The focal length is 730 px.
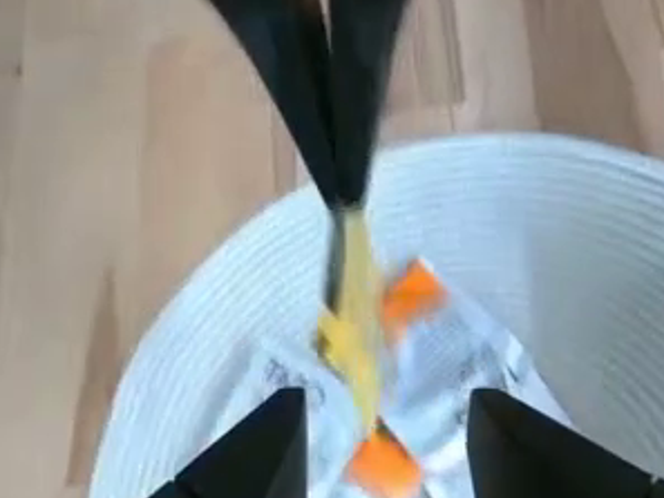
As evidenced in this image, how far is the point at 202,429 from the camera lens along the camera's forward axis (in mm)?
339

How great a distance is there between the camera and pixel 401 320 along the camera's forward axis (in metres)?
0.320

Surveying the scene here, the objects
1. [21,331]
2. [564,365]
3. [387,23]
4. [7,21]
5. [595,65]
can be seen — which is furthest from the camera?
[7,21]

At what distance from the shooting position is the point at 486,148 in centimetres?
34.4

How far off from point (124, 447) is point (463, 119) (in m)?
0.229

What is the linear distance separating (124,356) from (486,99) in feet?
0.722

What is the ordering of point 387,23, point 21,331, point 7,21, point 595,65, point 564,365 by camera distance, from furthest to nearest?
point 7,21
point 21,331
point 595,65
point 564,365
point 387,23

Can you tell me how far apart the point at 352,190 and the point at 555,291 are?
15.2cm

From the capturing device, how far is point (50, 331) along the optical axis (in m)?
0.385

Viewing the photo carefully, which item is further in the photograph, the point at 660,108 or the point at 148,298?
the point at 148,298

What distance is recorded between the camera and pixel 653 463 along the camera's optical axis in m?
0.280

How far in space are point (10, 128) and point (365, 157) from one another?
1.054 ft

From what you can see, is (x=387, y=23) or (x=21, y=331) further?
(x=21, y=331)

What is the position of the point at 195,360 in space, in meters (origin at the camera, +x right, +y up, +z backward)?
(-0.066, -0.055, -0.352)

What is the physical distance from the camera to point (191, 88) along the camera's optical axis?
406 mm

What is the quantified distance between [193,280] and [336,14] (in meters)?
0.217

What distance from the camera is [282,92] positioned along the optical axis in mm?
187

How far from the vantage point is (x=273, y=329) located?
345 millimetres

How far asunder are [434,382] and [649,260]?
0.104 m

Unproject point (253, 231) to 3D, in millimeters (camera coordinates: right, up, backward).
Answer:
(-39, 9, -366)

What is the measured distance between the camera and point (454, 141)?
0.349 m

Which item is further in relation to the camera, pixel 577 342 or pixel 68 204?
pixel 68 204

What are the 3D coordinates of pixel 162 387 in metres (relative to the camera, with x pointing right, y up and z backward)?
(-0.083, -0.068, -0.353)
